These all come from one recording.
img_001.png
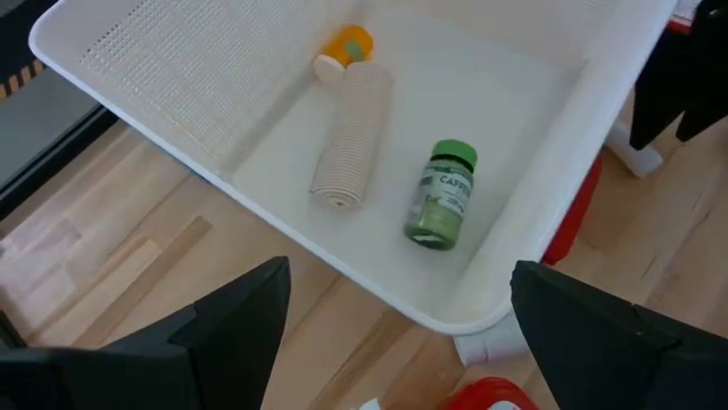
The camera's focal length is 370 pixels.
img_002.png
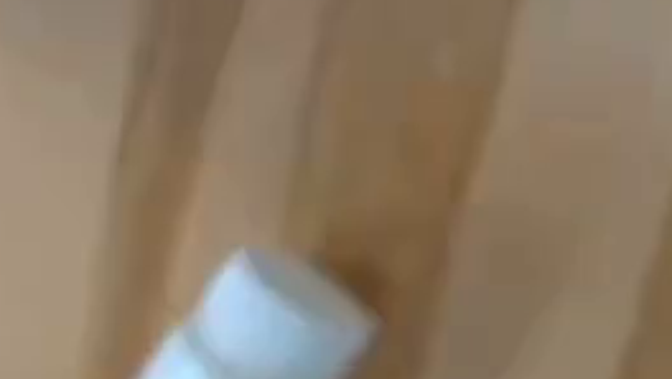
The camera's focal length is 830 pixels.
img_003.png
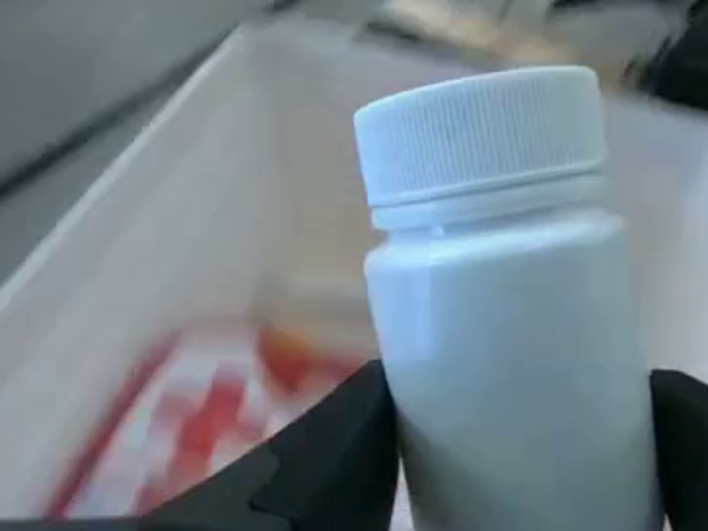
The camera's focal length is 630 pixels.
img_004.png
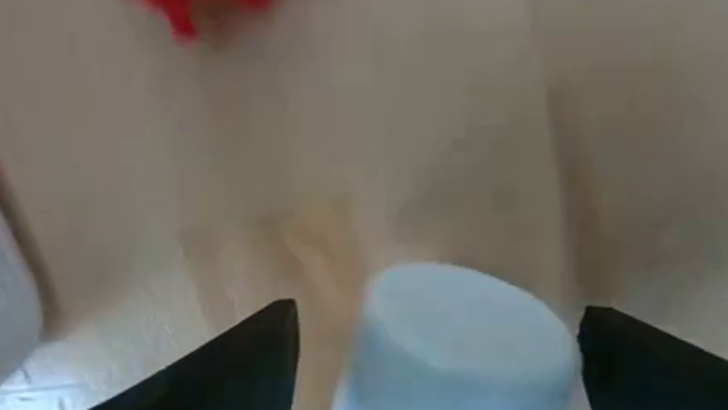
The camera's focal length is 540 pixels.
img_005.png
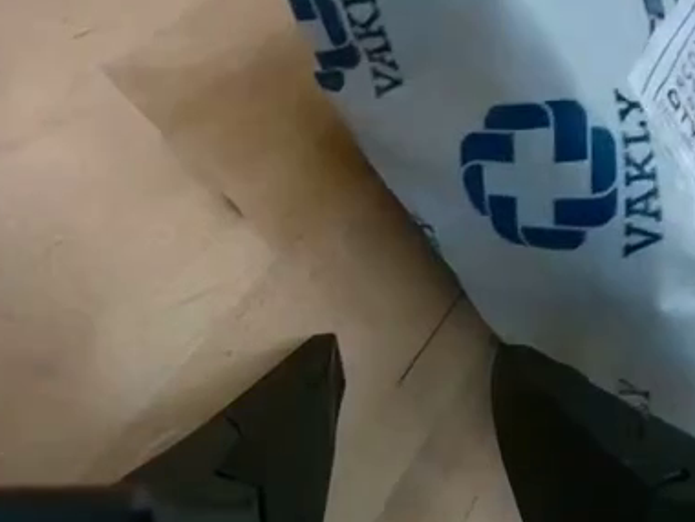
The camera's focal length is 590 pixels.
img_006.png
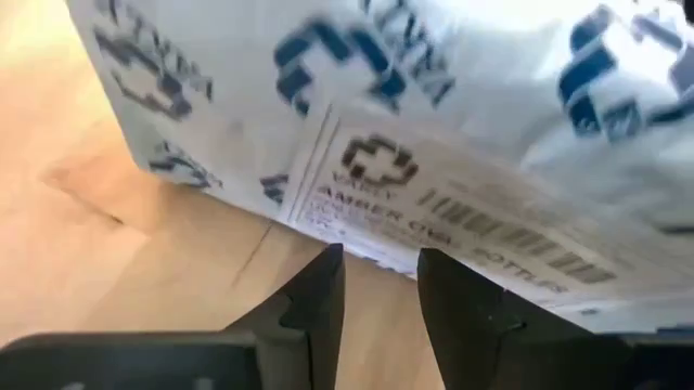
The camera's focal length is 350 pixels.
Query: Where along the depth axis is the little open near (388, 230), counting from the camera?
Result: 10.8 centimetres
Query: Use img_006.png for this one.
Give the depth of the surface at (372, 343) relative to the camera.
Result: 13.8 centimetres
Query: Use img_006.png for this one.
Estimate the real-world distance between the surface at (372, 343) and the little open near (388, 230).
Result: 5.7 centimetres
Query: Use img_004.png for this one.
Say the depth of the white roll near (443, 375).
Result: 9.2 centimetres
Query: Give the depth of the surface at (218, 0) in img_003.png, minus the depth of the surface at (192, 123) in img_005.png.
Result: 232.6 centimetres
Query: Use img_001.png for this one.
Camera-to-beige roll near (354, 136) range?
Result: 38.1 centimetres
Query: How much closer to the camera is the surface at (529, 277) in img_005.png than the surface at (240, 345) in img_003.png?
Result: 33.4 centimetres
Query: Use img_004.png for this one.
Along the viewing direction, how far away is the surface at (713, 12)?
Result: 10.0 centimetres
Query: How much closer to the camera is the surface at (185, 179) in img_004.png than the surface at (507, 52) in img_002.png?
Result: 6.4 centimetres
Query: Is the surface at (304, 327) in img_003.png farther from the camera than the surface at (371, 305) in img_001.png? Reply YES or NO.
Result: YES
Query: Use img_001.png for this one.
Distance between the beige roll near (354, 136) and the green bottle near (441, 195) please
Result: 11.2 centimetres
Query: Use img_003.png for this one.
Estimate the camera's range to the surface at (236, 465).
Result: 7.2 centimetres
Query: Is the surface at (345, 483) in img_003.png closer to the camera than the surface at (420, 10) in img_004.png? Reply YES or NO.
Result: YES
